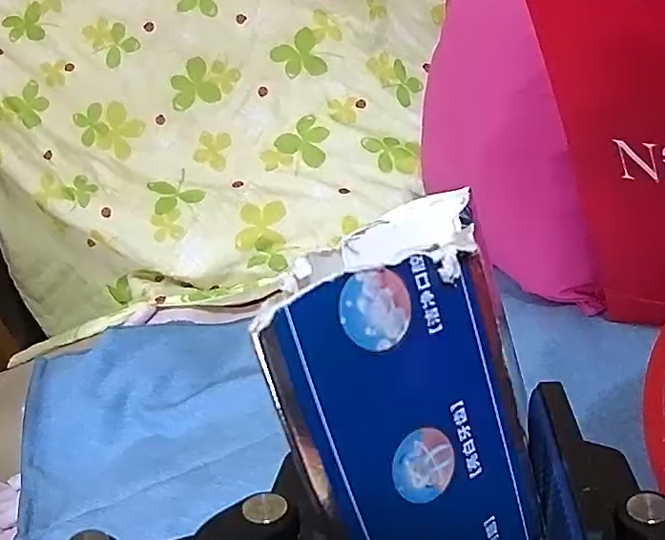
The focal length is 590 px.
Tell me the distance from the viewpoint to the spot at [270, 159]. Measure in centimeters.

About 106.7 centimeters from the camera.

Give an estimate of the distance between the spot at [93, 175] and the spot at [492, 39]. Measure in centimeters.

Looks like 79.3 centimeters.

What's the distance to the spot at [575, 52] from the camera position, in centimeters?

36.1 centimeters.

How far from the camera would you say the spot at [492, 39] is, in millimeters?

I'd estimate 563 millimeters.

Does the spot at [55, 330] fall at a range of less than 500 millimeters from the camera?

Nope

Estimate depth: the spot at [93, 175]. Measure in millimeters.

Depth: 1045 millimeters.

